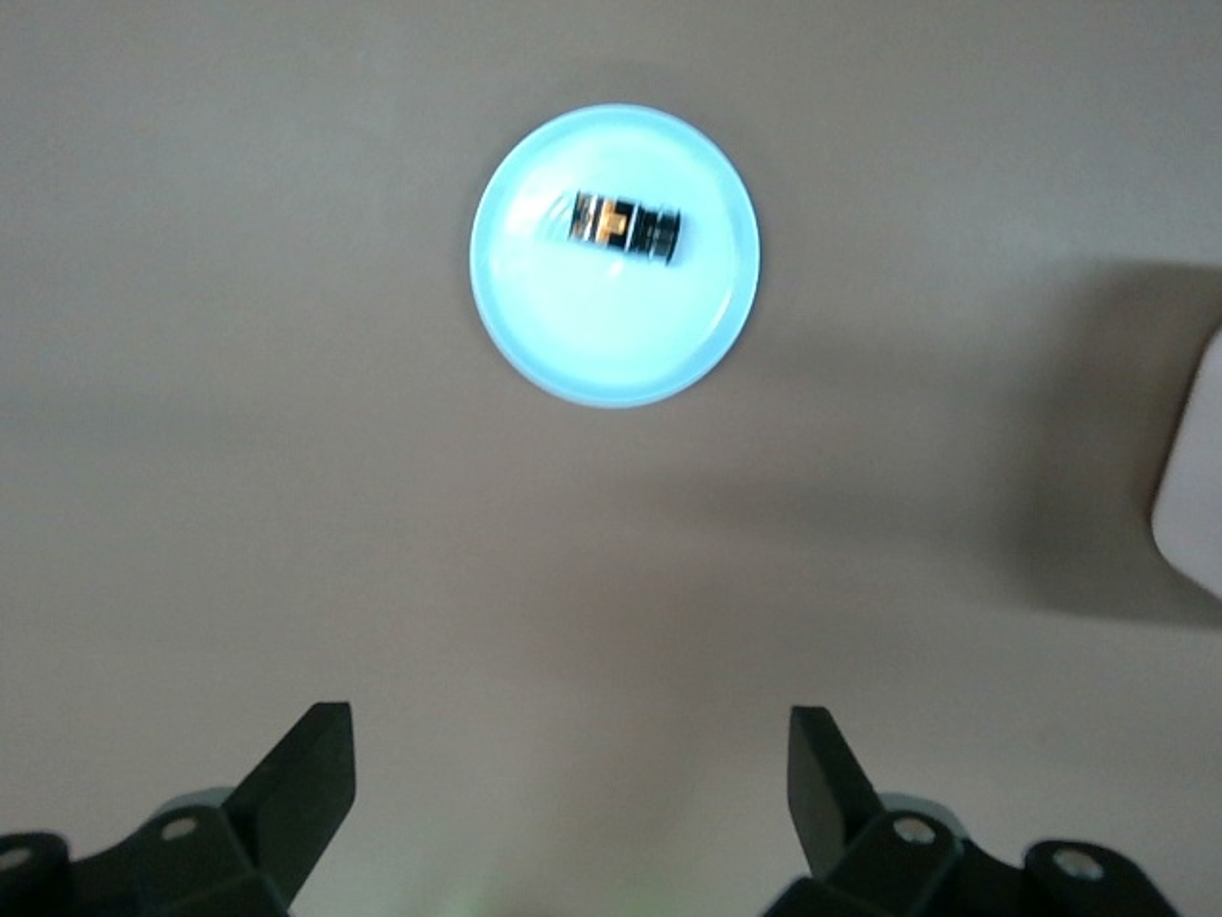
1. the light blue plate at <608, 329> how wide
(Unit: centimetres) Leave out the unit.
18.6
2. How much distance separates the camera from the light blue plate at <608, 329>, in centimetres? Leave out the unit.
49.9
